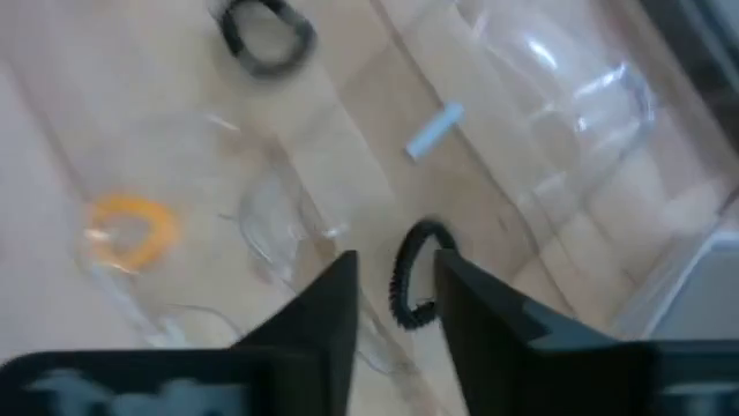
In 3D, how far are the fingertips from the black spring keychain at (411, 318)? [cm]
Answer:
About 11.5 cm.
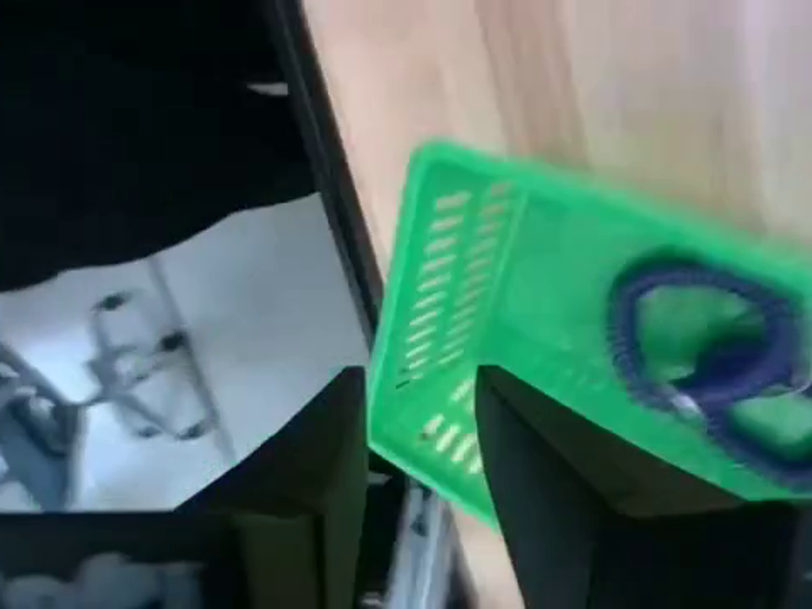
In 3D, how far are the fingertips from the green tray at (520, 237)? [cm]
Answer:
About 10.0 cm.
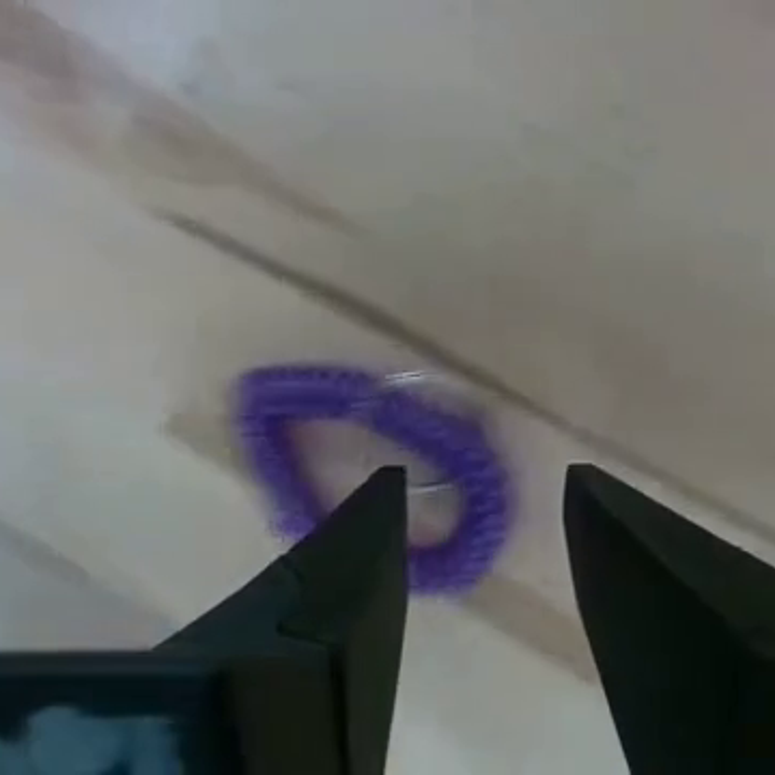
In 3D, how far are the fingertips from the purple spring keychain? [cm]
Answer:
About 4.5 cm.
